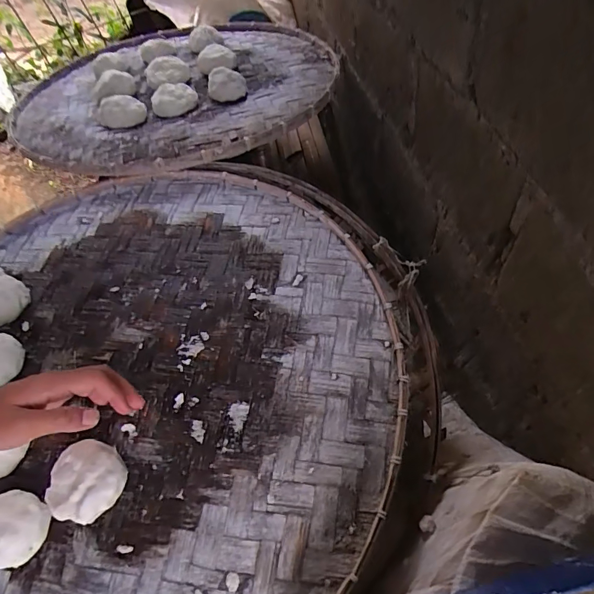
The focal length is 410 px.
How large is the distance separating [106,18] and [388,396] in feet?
6.268

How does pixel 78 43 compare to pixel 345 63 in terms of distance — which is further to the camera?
pixel 78 43

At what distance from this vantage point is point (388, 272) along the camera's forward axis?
0.610 metres

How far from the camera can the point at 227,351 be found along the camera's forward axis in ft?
1.703

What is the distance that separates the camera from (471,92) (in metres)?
0.525

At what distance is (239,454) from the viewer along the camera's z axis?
1.490 feet

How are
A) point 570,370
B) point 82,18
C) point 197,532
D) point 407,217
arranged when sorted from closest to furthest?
1. point 197,532
2. point 570,370
3. point 407,217
4. point 82,18

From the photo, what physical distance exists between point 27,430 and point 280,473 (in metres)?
0.245

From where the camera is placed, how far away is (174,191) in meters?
0.689

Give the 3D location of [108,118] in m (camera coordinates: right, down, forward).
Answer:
(-0.363, -0.345, 0.787)

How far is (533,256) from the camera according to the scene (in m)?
0.476

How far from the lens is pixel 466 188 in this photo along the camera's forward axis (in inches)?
23.55

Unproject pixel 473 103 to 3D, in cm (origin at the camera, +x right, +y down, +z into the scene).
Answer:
(22.6, -24.9, 52.4)

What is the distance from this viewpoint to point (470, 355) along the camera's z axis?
28.15 inches

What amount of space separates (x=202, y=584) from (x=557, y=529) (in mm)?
344

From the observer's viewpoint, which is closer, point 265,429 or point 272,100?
point 265,429

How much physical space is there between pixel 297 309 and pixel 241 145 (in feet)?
1.096

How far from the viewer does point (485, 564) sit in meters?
0.379

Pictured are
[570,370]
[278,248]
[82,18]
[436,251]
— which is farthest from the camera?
[82,18]

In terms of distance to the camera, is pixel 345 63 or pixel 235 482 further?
pixel 345 63

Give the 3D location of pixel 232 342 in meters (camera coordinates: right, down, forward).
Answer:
(-0.083, 0.058, 0.525)

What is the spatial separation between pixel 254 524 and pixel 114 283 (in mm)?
377

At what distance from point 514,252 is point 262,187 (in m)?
0.385
